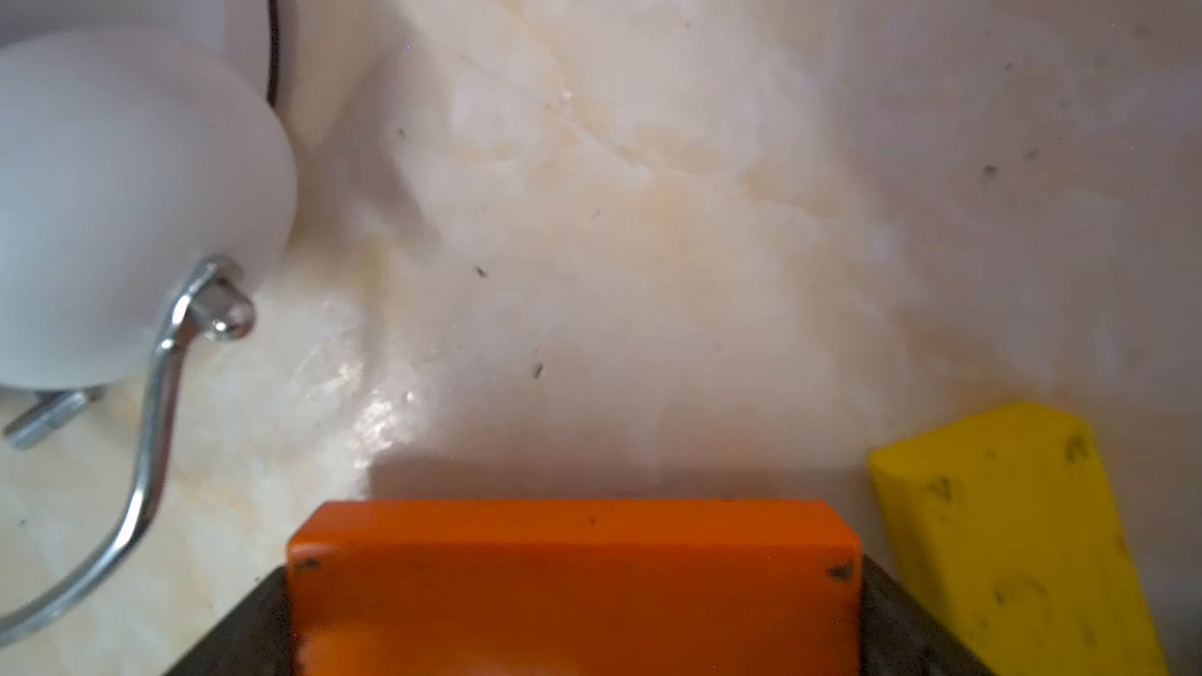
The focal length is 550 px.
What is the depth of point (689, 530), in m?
0.087
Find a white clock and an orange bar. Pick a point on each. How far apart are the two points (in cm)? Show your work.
White clock: pixel (58, 188), depth ≈ 5.8 cm
Orange bar: pixel (570, 625), depth ≈ 8.5 cm
Gap in the image plane ≈ 8.0 cm
Depth gap = 8.5 − 5.8 = 2.7 cm
Distance = √(gap in the image plane² + depth gap²) = √(8.0² + 2.7²) = 8.4 cm
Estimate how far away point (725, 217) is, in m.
0.102
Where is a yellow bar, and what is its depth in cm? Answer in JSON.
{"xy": [1014, 574], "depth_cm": 8.7}
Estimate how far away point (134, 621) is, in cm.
11.6
